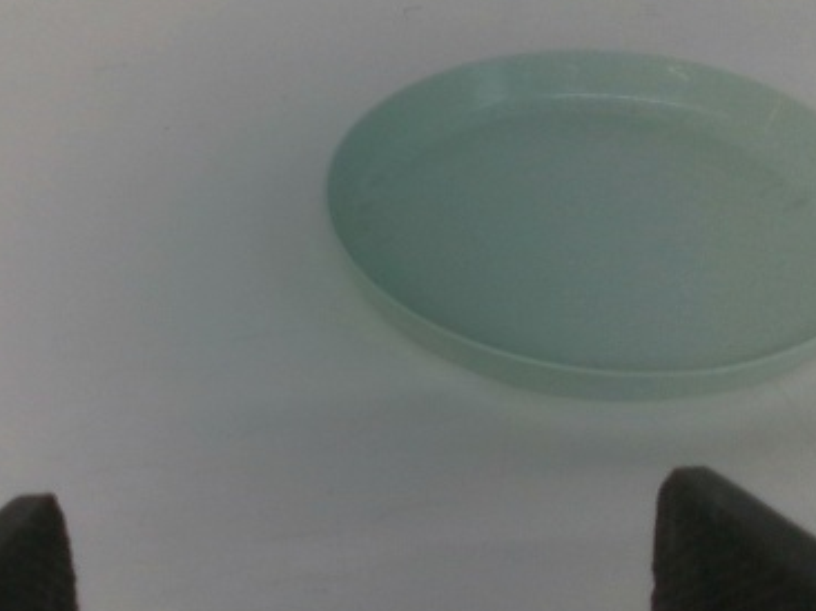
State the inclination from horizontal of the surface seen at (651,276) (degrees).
0
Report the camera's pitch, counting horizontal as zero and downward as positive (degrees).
42
